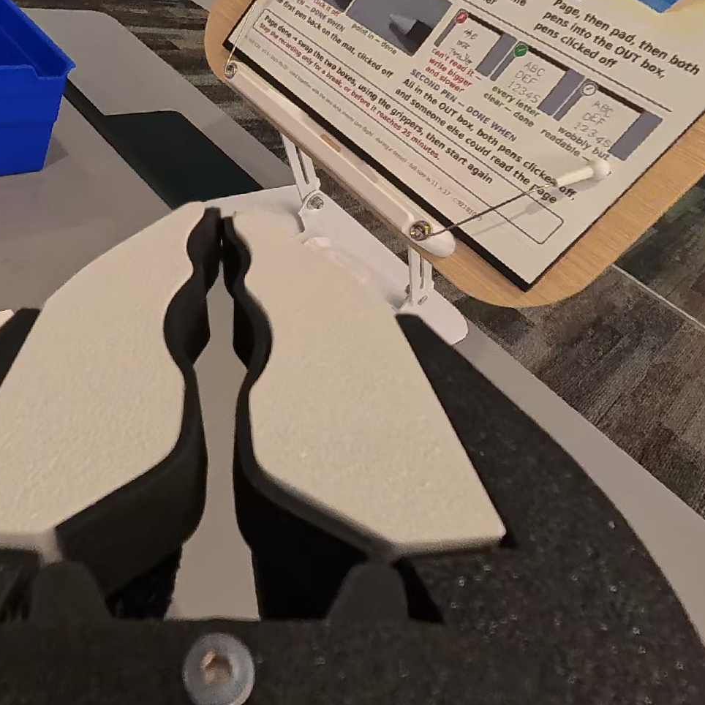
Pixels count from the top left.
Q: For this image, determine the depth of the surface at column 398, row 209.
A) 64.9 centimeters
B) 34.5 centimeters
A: B)
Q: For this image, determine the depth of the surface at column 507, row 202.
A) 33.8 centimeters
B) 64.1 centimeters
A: A)
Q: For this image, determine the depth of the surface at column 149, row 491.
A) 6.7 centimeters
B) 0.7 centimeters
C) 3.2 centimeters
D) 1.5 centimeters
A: A)
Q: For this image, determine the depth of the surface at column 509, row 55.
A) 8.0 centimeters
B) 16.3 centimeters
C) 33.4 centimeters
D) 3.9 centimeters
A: C)
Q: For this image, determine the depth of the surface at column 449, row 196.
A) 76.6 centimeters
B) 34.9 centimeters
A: B)
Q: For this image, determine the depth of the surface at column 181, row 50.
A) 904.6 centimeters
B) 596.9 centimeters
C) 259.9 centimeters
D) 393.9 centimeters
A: C)
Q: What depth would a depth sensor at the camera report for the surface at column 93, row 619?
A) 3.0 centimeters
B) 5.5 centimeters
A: B)
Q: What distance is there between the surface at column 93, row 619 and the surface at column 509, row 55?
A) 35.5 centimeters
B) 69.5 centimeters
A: A)
